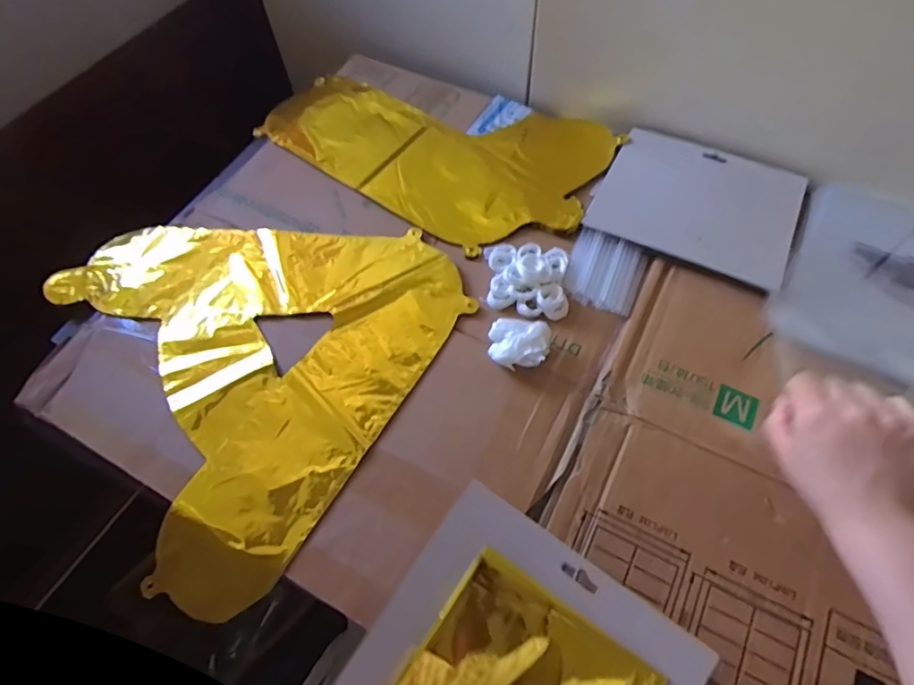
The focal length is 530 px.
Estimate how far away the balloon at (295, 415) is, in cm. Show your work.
Edge pixels: (51, 302), (477, 302)
Physical span ~ 40.3 cm
Span in pixels = 477 - 51 = 426 px
Distance from the camera = focal length * physical span / span in pixels = 530 * 40.3 / 426 = 50.1 cm
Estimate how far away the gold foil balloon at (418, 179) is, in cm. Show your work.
Edge pixels: (256, 130), (582, 187)
Physical span ~ 38.4 cm
Span in pixels = sqrt((582 - 256)**2 + (187 - 130)**2) = 331 px
Distance from the camera = focal length * physical span / span in pixels = 530 * 38.4 / 331 = 61.5 cm
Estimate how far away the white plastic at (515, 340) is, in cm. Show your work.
Edge pixels: (488, 336), (551, 336)
Physical span ~ 5.7 cm
Span in pixels = 551 - 488 = 63 px
Distance from the camera = focal length * physical span / span in pixels = 530 * 5.7 / 63 = 48.0 cm
